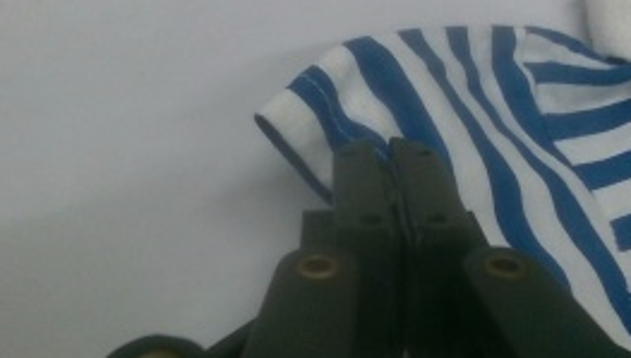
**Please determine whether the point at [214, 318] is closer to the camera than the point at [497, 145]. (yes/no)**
Yes

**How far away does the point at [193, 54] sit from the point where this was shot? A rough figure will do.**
15 cm

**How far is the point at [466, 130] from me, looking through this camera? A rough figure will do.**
14 cm

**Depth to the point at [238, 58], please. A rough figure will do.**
15 cm

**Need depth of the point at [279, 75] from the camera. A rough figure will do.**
15 cm

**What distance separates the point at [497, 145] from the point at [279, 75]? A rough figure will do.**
7 cm

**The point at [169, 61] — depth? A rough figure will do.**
14 cm

